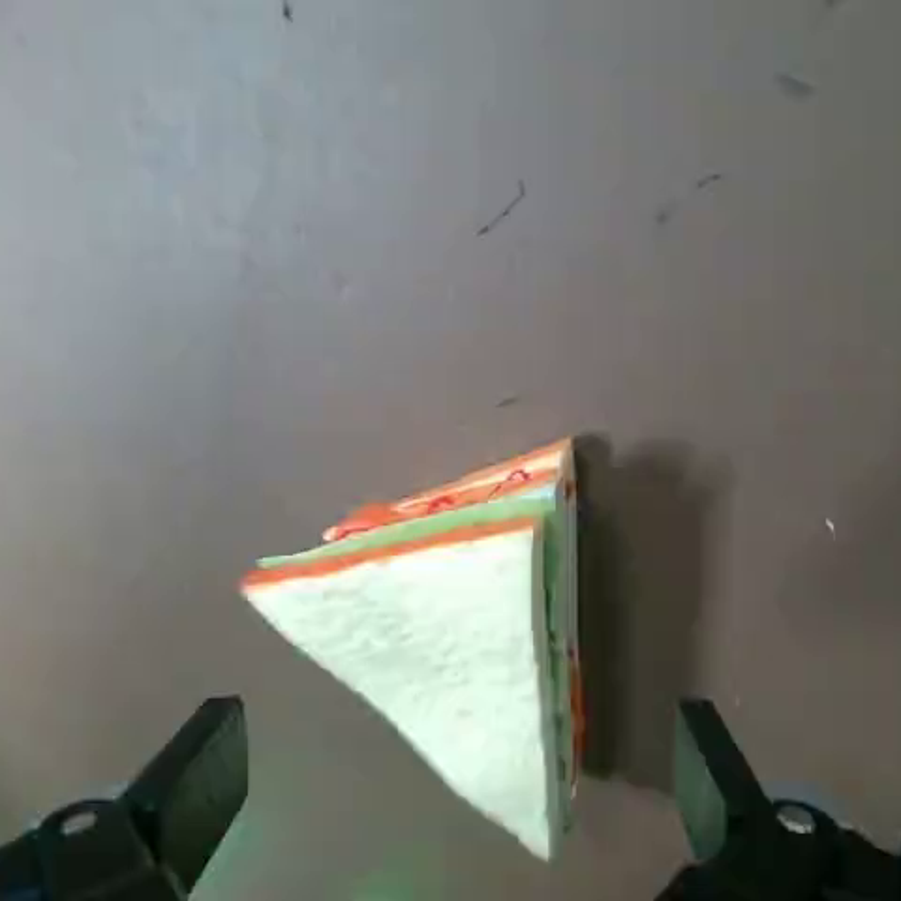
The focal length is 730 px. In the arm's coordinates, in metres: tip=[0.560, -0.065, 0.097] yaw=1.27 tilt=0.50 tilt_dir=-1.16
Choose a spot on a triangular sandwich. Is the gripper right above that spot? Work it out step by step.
Triangular sandwich: pixel (466, 639)
Spot straight below the gripper: (560, 556)
Offset right in the image ~ -0.026 m
Offset up in the image ~ -0.029 m
Image right, in the arm's axes = (cos(yaw), sin(yaw)) = (cos(1.27), sin(1.27)) = (0.296, 0.955)
Image up, in the arm's axes = (-sin(yaw), cos(yaw)) = (-0.955, 0.296)
Move = offset right * image right + offset up * image up = -0.026 * (0.296, 0.955) + (-0.029) * (-0.955, 0.296) = (0.020, -0.033) m
Target = tip + move = (0.560, -0.065) + (0.020, -0.033) = (0.580, -0.098) m
Distance to move = sqrt(0.020**2 + (-0.033)**2) = 0.039 m
Lined up (within 0.02 m)? 0.039 >= 0.02, so no
